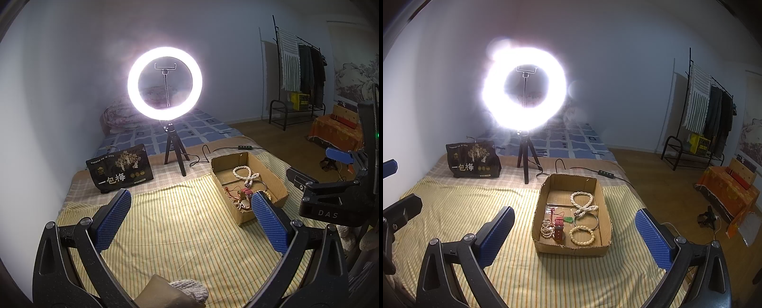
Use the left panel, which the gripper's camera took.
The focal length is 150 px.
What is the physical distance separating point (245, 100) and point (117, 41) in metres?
1.90

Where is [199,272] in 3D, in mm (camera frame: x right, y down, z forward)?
(20, 264, 231)

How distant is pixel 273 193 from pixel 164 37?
179.8 centimetres

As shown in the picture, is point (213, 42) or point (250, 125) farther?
point (250, 125)

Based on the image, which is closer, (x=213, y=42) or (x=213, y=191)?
(x=213, y=191)

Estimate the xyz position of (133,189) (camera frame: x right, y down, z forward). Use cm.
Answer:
(-20.7, 15.0, 49.8)

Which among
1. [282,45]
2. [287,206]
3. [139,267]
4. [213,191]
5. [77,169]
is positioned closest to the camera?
[139,267]

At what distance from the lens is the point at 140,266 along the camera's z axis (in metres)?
0.24

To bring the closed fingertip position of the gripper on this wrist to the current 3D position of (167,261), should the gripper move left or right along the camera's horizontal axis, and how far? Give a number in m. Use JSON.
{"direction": "left", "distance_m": 0.049}

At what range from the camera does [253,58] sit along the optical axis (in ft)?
5.59

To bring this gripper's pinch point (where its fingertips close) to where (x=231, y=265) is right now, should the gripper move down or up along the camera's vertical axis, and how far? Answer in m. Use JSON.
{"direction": "down", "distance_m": 0.219}

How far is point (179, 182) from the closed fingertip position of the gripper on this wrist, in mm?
398

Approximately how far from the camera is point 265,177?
1.441 feet

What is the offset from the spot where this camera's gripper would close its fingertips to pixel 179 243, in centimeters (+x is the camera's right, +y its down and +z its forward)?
(-2.5, 19.4, 17.5)

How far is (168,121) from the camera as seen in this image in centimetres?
52.8

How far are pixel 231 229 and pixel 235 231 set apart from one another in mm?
13

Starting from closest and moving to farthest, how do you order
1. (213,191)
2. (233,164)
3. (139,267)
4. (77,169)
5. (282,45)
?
(139,267) < (213,191) < (233,164) < (77,169) < (282,45)

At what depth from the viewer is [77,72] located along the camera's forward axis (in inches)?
25.56

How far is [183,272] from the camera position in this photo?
0.23m

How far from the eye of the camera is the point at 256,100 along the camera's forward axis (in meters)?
2.02

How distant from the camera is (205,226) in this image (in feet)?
1.13

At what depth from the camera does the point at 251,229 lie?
1.020 ft

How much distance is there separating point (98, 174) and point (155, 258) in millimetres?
358

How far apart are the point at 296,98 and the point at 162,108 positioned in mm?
2193

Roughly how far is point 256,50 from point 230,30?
1.686ft

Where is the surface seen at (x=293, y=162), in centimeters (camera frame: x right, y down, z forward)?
(94.6, 12.0, 109.3)

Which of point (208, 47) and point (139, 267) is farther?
point (208, 47)
